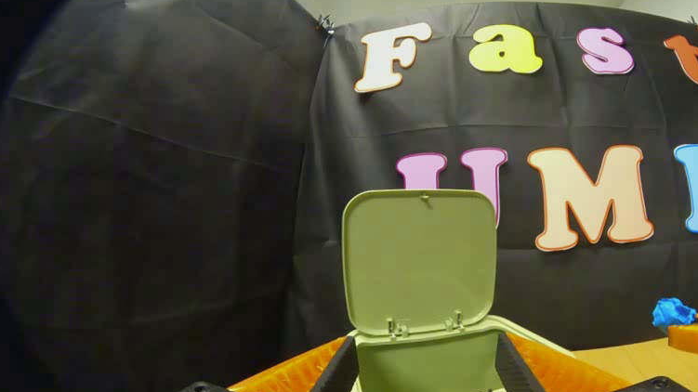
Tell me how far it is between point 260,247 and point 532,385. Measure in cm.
76.4 cm or so.
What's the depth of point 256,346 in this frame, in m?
About 0.688 m.
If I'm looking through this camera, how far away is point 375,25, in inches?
That's 38.2 in.
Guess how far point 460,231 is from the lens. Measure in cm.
33.3 cm from the camera.
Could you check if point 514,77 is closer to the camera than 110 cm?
yes
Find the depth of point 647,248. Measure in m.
It's roughly 0.447 m from the lens.
